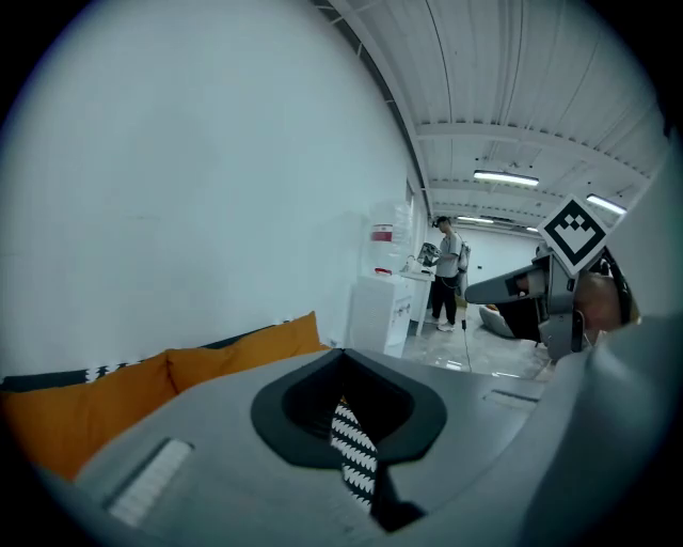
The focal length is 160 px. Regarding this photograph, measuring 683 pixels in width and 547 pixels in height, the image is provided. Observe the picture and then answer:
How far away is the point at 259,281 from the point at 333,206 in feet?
1.782

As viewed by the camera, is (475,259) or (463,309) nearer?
(463,309)

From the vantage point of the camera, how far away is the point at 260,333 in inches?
18.54

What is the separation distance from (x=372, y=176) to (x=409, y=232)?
0.589 m

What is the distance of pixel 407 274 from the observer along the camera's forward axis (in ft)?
6.572

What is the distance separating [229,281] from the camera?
0.455m

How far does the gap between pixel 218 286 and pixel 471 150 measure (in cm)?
349.3

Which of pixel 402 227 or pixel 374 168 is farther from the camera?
pixel 374 168

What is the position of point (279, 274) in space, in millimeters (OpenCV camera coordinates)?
(-240, 16, 616)

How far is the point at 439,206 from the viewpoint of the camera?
4353 millimetres

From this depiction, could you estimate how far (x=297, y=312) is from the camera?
73.0cm

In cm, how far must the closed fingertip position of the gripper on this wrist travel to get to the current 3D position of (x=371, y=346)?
98.0

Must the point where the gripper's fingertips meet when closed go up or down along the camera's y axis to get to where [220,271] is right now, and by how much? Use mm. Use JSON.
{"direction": "up", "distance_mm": 48}

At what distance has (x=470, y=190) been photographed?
2.819 m

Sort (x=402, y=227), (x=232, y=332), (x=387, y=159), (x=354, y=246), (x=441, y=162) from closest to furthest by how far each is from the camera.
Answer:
1. (x=232, y=332)
2. (x=402, y=227)
3. (x=354, y=246)
4. (x=387, y=159)
5. (x=441, y=162)

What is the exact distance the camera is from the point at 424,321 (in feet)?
7.870

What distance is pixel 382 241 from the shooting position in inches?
36.93

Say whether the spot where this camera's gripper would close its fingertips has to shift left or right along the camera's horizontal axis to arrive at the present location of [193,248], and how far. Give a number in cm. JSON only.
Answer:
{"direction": "left", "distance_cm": 40.8}

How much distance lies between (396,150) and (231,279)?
2.168m

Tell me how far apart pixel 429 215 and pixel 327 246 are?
17.970 ft

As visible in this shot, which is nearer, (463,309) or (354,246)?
(354,246)

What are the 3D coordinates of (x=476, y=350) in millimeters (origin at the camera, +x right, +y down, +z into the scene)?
(1711, 1013, 1523)

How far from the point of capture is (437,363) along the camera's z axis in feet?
4.416

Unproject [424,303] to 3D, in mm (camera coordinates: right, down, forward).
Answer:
(1088, 437, 1905)

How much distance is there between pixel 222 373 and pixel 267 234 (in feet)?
1.488

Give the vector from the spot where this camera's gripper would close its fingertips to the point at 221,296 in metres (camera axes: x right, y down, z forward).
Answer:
(-0.376, 0.029, 0.323)

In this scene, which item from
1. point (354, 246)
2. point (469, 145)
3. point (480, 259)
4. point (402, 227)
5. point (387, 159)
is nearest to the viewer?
point (402, 227)
